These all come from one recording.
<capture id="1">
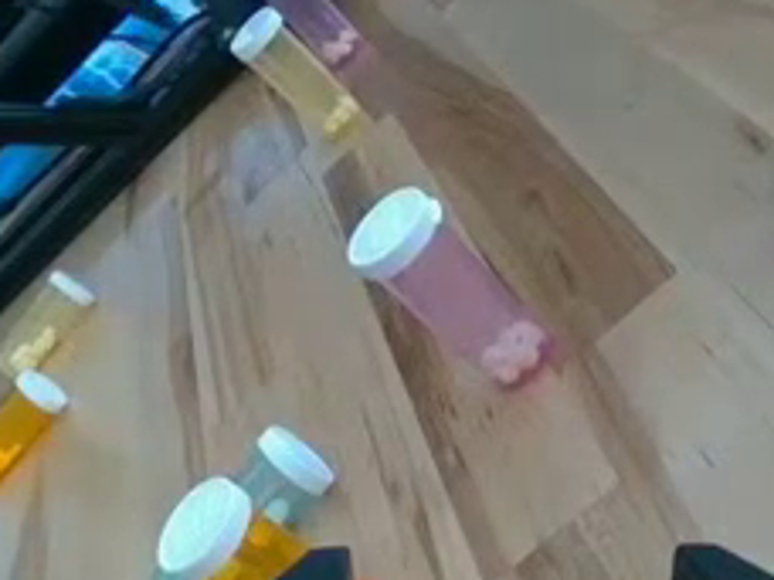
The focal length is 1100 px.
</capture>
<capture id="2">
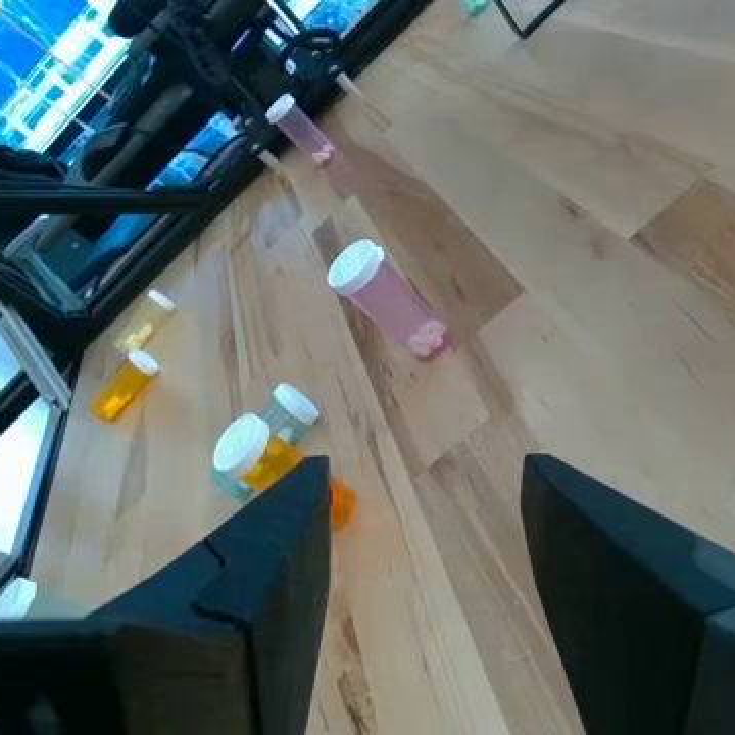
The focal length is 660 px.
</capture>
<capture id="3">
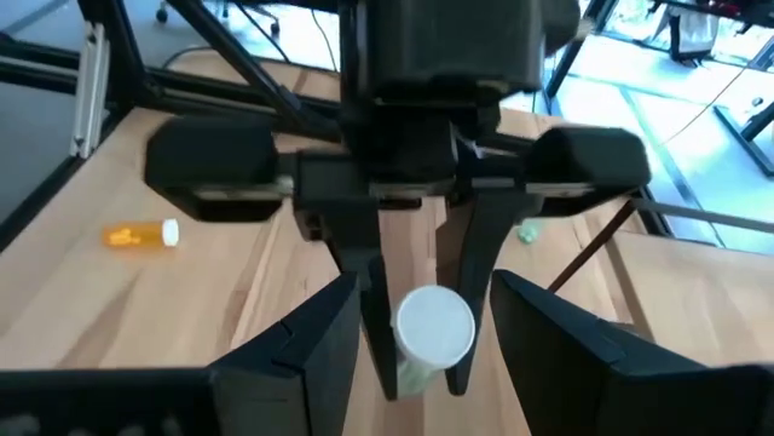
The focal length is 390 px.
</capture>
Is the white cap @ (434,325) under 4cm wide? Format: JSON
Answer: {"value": true}
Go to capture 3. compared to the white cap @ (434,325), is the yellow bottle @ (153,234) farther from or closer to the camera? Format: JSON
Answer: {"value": "farther"}
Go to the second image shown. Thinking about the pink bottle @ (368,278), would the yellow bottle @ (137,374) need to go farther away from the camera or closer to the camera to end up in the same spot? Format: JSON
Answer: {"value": "closer"}
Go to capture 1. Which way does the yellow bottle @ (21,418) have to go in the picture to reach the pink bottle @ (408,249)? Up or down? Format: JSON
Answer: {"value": "up"}
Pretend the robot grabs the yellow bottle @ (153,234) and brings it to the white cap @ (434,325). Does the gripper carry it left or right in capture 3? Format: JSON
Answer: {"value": "right"}
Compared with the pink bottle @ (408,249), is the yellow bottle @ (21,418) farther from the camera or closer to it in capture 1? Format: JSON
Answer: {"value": "farther"}
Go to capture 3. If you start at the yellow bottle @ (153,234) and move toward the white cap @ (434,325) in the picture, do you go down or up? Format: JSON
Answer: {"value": "down"}
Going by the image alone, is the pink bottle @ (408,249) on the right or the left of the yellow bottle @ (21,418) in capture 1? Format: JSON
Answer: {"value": "right"}
